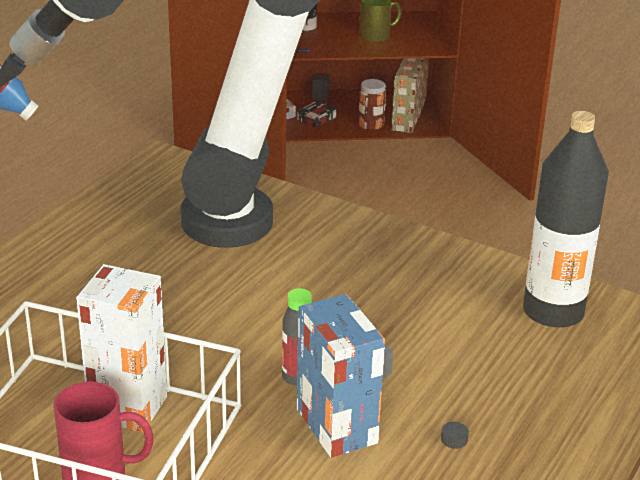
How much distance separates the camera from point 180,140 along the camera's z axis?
344.0cm

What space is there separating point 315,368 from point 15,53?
69.4cm

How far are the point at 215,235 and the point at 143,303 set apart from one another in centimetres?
43.2

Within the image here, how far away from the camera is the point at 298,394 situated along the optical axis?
1601 mm

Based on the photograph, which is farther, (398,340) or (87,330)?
(398,340)

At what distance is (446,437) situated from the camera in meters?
1.562

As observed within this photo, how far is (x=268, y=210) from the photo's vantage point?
6.420 feet

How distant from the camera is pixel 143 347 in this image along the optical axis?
1520 millimetres

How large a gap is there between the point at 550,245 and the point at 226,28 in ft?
5.324

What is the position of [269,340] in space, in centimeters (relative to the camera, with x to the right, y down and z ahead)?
(-6.9, 13.8, 174.0)

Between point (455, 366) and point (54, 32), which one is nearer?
point (455, 366)

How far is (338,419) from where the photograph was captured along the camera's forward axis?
1516mm

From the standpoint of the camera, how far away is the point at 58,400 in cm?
145.7

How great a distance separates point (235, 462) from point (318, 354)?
0.170 meters

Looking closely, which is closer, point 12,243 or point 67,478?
point 67,478

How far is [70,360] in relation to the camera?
169.3 centimetres

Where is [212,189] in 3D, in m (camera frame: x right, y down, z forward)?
(-0.160, -0.075, 1.886)
